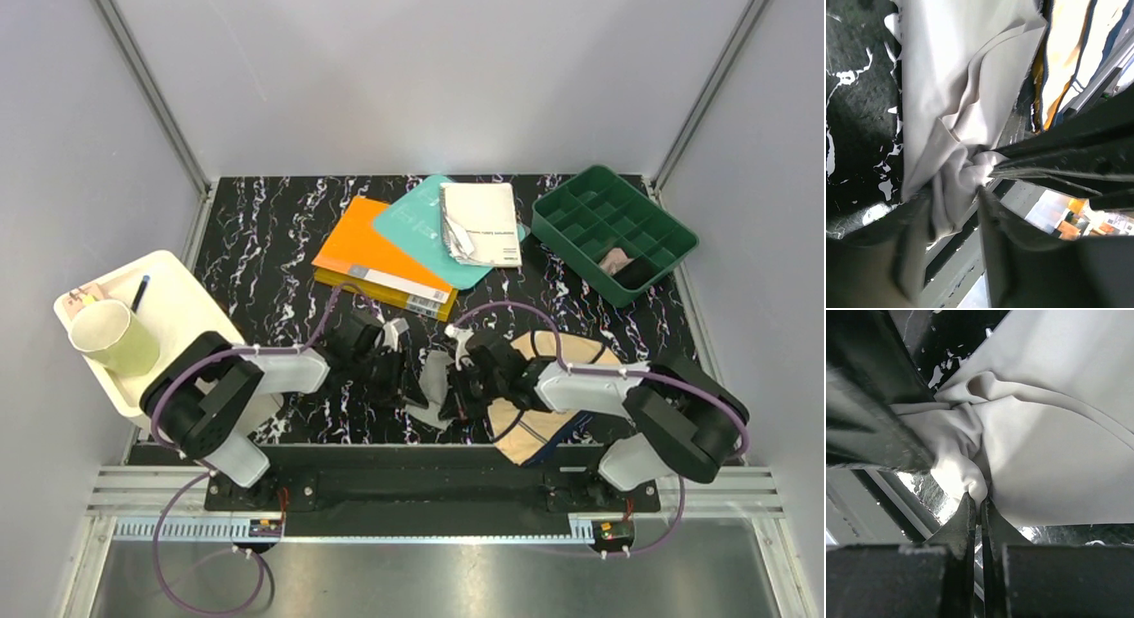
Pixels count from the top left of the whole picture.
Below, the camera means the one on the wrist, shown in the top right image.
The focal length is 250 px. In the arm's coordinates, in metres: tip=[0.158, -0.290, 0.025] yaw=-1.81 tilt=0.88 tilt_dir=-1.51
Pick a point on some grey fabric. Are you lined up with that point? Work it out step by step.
Grey fabric: at (962, 77)
Where the gripper would land if lowered straight down: (937, 178)
Gap right in the picture ≈ 0.021 m
Gap up in the picture ≈ 0.059 m
Picture right, in the arm's axes = (cos(yaw), sin(yaw)) = (cos(-1.81), sin(-1.81)) = (-0.237, -0.972)
Picture up, in the arm's axes = (-sin(yaw), cos(yaw)) = (0.972, -0.237)
Move = gap right × picture right + gap up × picture up = 0.021 × (-0.237, -0.972) + 0.059 × (0.972, -0.237) = (0.052, -0.034) m
Goal = tip + move = (0.158, -0.290) + (0.052, -0.034) = (0.210, -0.324) m
Distance to move = √(0.052² + (-0.034)²) = 0.062 m
Lined up (within 0.02 m)? 0.062 ≥ 0.02, so no
